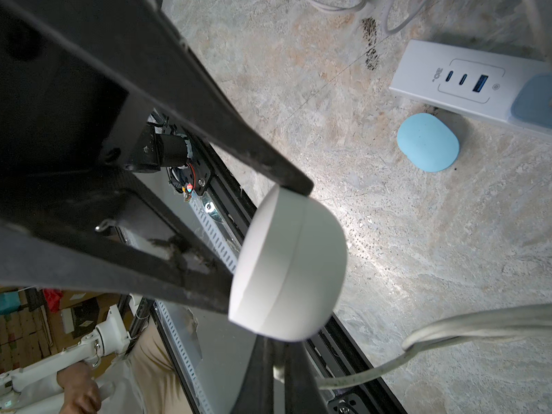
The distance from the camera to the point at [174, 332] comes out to 0.677 meters.
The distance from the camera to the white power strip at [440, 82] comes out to 0.212 meters.
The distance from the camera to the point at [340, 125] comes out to 0.304 meters.
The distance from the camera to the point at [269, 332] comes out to 0.060 meters.
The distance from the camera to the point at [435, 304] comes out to 0.262 meters.
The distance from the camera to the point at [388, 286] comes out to 0.291 meters.
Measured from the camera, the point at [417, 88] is 0.222 meters away.
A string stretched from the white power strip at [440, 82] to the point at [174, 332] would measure 0.782 meters.
